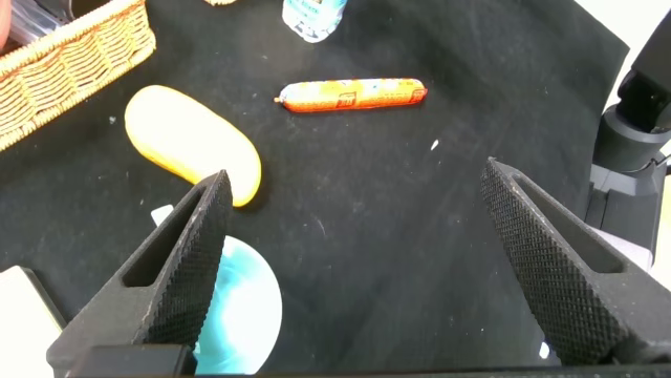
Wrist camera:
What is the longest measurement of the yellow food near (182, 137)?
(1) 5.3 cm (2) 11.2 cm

2

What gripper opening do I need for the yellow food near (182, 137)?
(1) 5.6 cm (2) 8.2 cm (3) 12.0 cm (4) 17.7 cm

1

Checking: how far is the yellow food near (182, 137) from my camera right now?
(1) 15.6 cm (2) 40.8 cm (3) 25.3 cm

3

